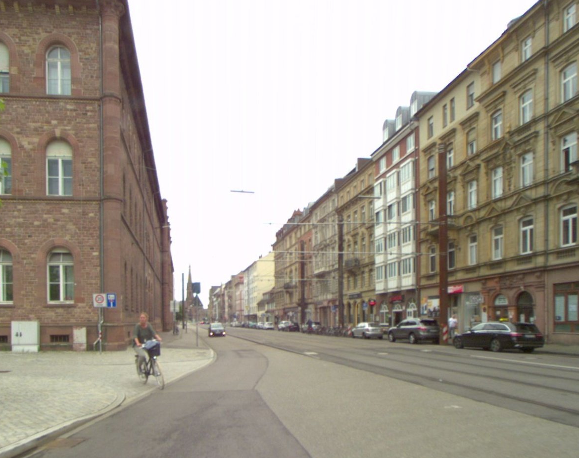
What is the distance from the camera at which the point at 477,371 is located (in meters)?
13.2

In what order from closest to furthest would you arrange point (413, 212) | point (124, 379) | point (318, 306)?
point (124, 379), point (413, 212), point (318, 306)

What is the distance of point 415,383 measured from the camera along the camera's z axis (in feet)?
34.6

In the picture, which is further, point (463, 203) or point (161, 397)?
point (463, 203)

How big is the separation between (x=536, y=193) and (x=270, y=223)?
15.0m

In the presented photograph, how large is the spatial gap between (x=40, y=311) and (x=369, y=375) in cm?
1563

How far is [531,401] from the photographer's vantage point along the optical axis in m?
8.64

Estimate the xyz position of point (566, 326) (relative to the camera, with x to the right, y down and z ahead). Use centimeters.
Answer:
(1463, 541, 2558)

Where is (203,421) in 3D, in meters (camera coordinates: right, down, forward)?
(-1.44, 3.15, 6.90)

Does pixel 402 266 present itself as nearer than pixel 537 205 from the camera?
No

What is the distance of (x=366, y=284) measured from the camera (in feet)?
168

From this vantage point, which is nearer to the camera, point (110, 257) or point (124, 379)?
point (124, 379)

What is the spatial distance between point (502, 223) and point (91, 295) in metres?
25.2

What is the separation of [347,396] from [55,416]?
562 cm

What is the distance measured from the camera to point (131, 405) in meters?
8.35

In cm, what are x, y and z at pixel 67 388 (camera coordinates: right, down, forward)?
(-553, 386, 1006)

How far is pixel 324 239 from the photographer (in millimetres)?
66612

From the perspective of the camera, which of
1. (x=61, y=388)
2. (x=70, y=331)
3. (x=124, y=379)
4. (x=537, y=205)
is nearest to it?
(x=61, y=388)

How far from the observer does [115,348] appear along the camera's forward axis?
1940 centimetres

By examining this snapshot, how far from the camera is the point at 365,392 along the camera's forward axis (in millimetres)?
9462

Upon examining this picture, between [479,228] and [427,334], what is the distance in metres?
8.53

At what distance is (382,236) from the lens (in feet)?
155

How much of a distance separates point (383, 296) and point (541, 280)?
67.4 feet
